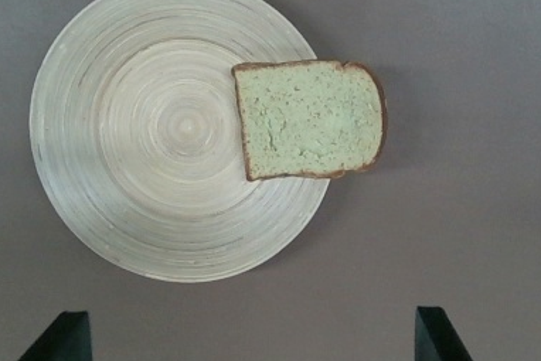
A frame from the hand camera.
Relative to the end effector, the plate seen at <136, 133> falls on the left.
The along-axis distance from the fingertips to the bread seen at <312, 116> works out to 14 inches.
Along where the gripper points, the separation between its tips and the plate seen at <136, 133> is 16 inches.
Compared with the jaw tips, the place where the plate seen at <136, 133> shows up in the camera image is higher.
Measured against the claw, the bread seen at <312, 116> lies right.
